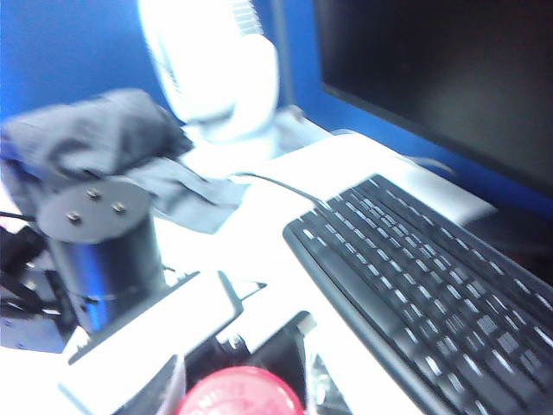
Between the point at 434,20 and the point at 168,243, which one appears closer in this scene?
the point at 434,20

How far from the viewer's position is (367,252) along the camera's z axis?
0.41 m

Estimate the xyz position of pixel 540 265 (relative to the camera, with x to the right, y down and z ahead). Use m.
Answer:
(0.232, 0.053, 0.353)

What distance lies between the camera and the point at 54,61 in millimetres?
653

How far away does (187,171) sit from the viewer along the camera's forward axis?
0.56 m

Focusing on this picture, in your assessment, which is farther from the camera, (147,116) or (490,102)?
(147,116)

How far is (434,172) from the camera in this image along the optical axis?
0.56 metres

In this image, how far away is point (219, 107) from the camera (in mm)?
631

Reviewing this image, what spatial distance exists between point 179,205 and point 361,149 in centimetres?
29.9

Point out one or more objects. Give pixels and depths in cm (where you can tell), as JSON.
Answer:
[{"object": "keyboard", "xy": [432, 303], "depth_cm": 34.9}, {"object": "red cap", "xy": [240, 393]}]

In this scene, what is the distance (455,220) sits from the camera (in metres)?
0.47

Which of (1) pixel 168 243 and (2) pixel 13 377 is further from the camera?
(1) pixel 168 243

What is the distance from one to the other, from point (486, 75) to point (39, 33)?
2.160 ft

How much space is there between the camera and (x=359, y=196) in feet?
1.56

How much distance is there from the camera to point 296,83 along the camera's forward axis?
2.767ft

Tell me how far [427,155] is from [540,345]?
323mm

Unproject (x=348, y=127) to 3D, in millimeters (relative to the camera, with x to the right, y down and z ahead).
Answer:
(123, -144, 720)

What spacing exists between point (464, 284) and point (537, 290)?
0.184ft
